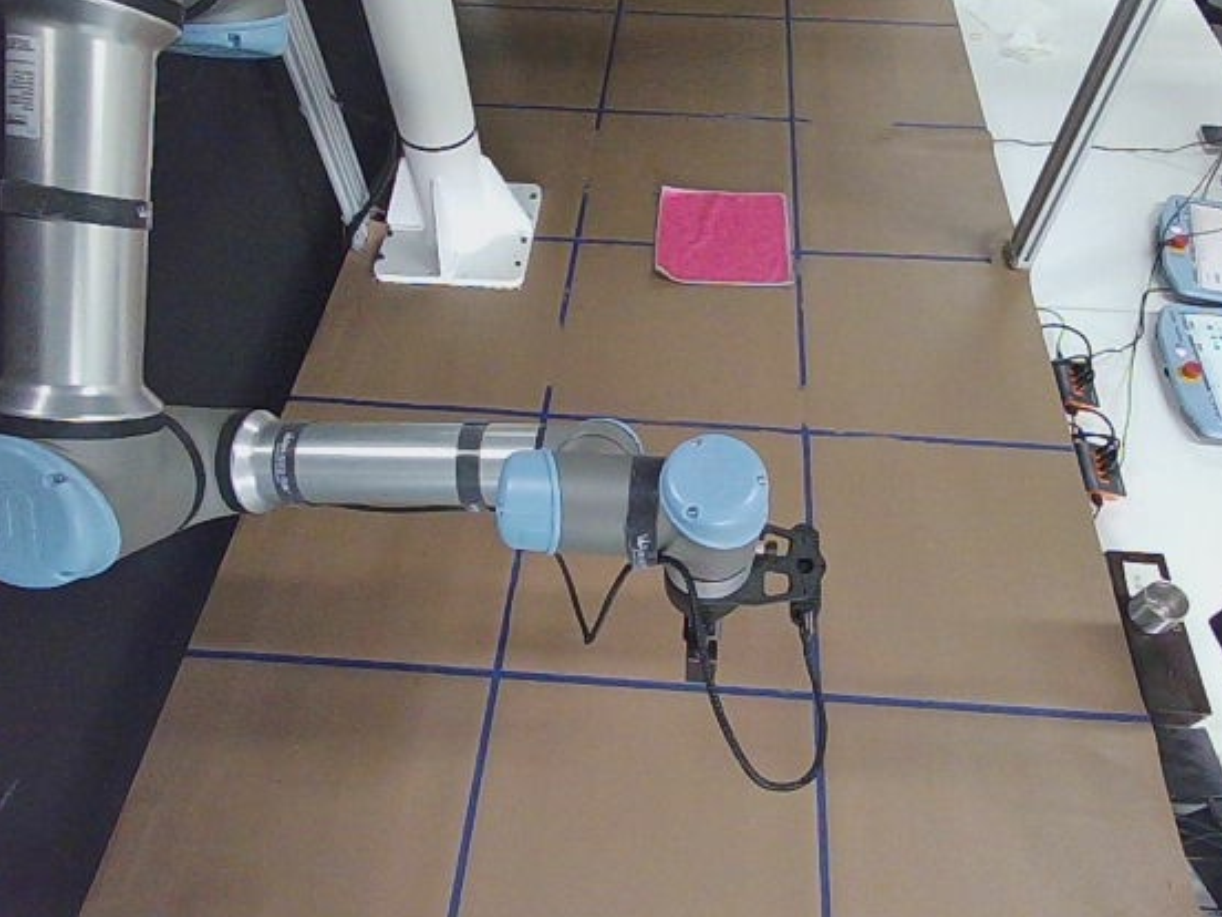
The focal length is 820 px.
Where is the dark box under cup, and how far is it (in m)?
(1172, 678), 1.055 m
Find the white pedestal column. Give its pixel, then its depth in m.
(450, 218), 1.362 m
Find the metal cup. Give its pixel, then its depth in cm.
(1161, 608), 107.9 cm
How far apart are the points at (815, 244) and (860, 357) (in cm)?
26.9
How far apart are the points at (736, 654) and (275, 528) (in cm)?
65.4
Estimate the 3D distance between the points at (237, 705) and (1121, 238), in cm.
174.3
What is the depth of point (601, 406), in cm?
126.7
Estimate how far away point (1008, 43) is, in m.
2.05
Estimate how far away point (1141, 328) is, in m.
1.50
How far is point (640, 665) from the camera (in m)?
1.03
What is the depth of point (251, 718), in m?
0.99
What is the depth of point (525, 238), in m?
1.46
